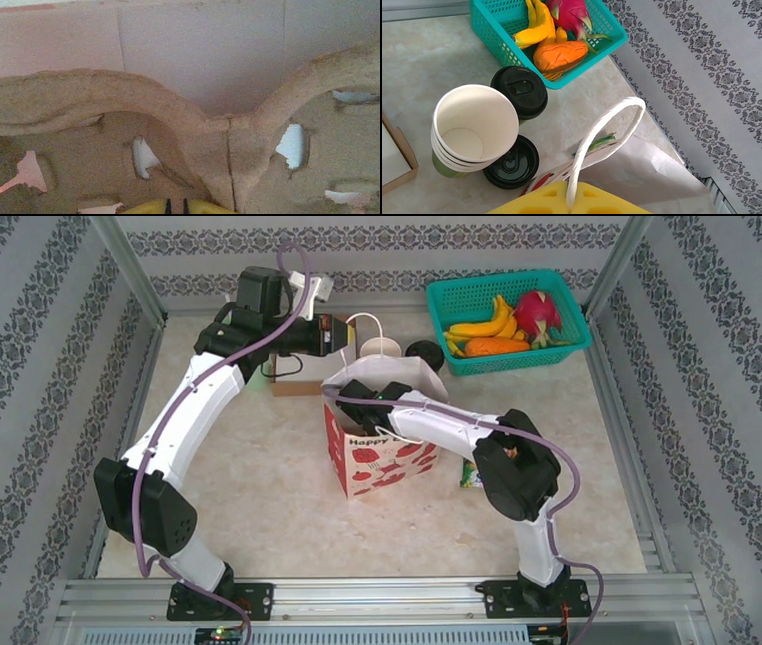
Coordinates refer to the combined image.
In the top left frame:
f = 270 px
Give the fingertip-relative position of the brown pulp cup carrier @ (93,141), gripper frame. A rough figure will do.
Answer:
I'd say 33 mm to the left, 15 mm up and 22 mm forward.
